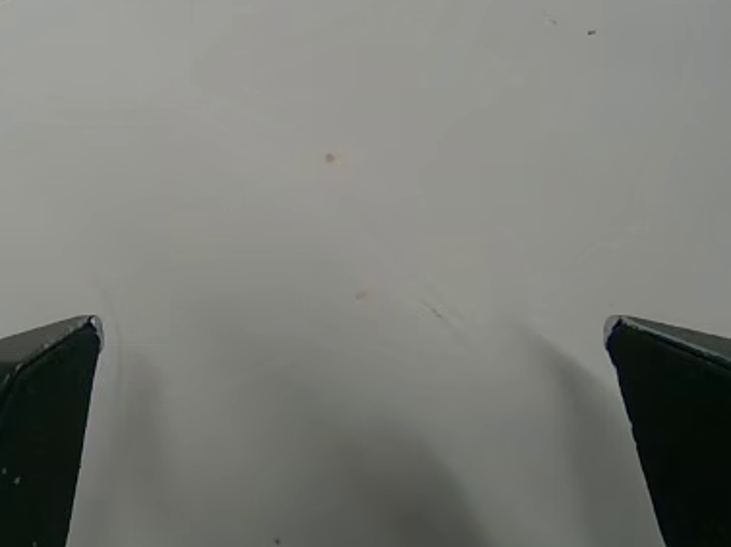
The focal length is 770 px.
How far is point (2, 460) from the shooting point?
0.065 m

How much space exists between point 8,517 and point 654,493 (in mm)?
72

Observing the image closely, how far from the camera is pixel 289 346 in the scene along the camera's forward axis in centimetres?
14.0

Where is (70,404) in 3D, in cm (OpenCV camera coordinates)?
(-3.5, 1.6, 8.7)

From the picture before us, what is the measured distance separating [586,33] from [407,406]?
114 mm

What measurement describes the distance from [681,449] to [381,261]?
7.6 centimetres

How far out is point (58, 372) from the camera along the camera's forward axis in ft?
0.271

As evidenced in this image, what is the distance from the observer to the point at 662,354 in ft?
0.306

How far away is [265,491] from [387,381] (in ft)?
0.095

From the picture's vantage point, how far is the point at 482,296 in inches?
5.73

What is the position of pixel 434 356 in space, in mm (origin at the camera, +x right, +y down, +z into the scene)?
(12, 15, 137)

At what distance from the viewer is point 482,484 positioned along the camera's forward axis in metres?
0.121

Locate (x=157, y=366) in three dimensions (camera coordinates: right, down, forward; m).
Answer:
(-0.038, 0.017, 0.136)

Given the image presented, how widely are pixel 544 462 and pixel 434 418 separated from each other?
0.74 inches

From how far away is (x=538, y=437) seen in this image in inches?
4.95

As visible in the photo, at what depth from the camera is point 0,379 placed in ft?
0.227

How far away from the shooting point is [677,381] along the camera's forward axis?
89 millimetres
